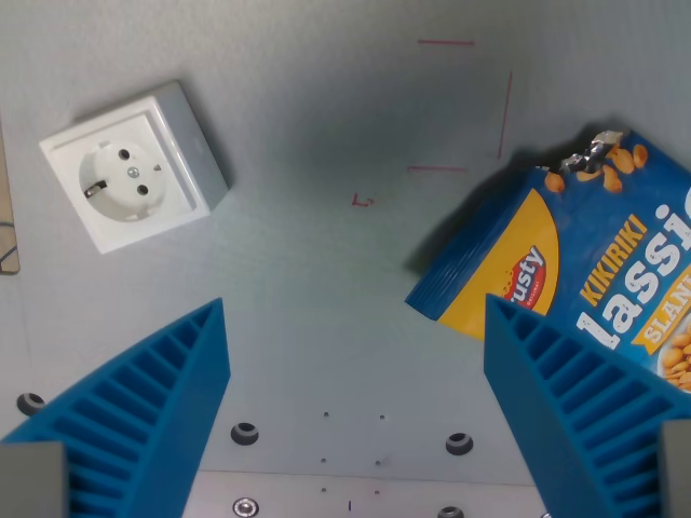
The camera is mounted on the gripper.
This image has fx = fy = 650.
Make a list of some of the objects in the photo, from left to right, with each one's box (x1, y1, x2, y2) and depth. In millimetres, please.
brown wooden board: [0, 132, 19, 274], 380 mm
white power socket: [41, 82, 228, 254], 324 mm
blue snack bag: [406, 132, 691, 392], 345 mm

